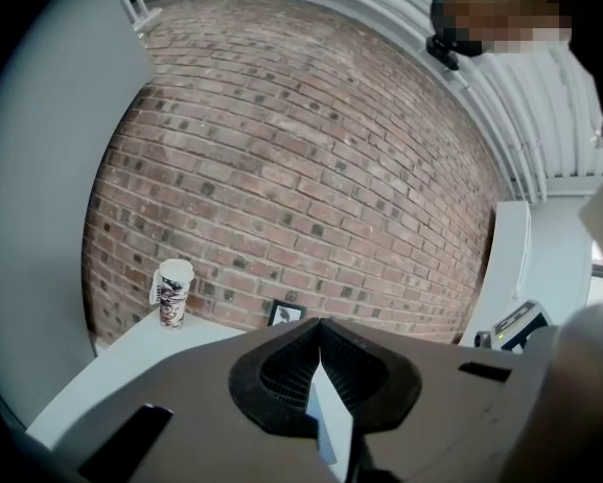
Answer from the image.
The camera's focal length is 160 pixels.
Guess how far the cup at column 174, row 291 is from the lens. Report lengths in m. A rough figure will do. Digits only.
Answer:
0.33
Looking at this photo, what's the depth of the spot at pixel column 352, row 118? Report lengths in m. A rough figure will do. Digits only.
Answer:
0.48
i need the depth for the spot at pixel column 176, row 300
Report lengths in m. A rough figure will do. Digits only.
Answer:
0.33
